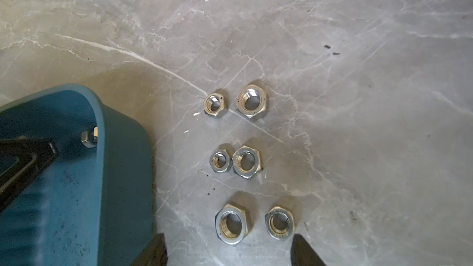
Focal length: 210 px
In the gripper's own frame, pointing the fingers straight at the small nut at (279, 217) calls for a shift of 3.7 cm right and 3.0 cm down.
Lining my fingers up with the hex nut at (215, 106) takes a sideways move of 0.9 cm left.
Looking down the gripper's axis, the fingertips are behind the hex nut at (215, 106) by 10.9 cm.
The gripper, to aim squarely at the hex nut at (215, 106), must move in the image up.
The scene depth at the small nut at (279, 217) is 14.6 cm.
